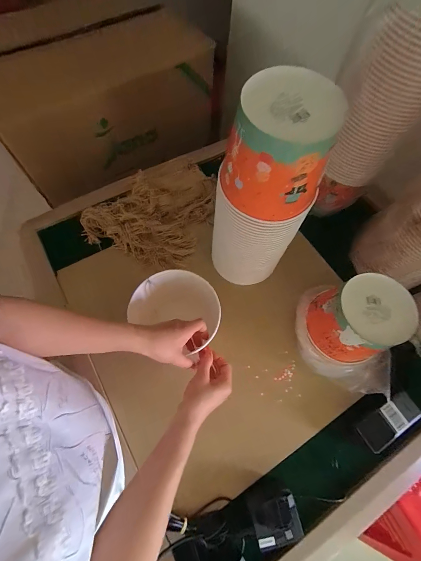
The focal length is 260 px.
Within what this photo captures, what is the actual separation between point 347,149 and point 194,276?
1.365 feet

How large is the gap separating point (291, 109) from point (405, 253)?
389 mm

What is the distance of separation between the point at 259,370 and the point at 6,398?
446 millimetres

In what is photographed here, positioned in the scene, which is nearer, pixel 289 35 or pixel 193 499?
pixel 193 499

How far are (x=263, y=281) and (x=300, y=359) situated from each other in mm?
195

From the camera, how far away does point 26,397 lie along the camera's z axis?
0.267 metres

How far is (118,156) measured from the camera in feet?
3.072

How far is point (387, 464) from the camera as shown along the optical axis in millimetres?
509

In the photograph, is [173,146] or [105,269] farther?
[173,146]

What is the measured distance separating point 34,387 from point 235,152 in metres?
0.364

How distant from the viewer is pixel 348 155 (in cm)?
55.9

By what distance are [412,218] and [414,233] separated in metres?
0.029

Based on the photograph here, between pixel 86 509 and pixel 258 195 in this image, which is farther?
pixel 258 195

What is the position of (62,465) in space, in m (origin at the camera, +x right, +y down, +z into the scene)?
(-0.149, 0.187, 0.267)

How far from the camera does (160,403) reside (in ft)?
1.912

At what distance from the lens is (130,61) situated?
2.522 feet

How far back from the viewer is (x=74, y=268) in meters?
0.760

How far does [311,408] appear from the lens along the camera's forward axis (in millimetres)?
541

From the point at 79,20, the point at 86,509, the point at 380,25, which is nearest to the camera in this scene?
the point at 86,509

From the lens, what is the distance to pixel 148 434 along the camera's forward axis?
21.59 inches

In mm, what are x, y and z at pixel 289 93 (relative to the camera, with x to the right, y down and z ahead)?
(96, -229, 323)

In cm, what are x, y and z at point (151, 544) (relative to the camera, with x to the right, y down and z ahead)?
(-6.8, 30.9, 30.9)

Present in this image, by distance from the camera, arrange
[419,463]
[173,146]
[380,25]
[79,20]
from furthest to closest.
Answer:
[173,146], [79,20], [419,463], [380,25]
